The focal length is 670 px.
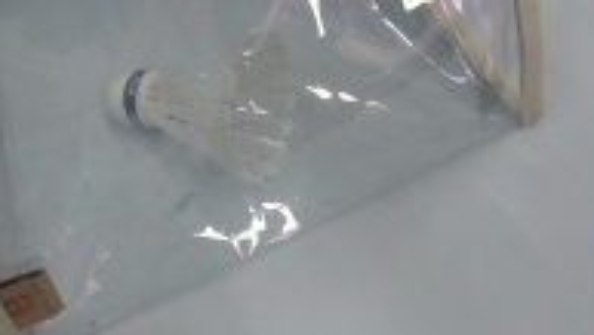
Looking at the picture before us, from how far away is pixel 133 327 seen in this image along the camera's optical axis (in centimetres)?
26.0

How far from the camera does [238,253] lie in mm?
275

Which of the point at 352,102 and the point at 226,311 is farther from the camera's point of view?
the point at 352,102

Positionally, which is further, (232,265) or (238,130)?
(238,130)

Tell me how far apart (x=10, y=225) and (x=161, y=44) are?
11.3 centimetres

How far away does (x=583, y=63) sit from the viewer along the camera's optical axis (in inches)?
12.91

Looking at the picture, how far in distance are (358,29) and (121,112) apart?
0.12 metres

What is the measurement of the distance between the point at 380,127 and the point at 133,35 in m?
0.13

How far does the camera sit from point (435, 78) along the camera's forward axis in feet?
1.05

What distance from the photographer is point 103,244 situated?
27.5cm

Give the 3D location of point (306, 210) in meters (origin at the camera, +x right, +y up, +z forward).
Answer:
(0.003, -0.018, 0.285)

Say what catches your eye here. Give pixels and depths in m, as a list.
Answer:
- white shuttlecock [210,118]: 0.307 m

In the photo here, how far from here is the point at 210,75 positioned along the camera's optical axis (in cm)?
31.9

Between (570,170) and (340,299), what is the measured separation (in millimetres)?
118

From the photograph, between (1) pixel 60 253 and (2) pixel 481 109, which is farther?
(2) pixel 481 109

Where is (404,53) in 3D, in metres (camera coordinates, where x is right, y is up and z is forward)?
(0.051, 0.055, 0.326)

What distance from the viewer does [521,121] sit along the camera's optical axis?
1.011 feet

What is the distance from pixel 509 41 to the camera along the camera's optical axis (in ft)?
1.07
